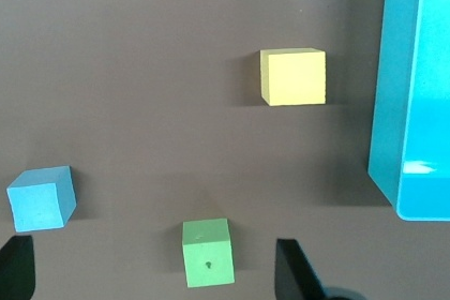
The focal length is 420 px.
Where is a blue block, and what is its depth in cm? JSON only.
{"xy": [41, 196], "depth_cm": 49.9}
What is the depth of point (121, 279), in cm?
58.5
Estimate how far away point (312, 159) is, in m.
0.545
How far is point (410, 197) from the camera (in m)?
0.495
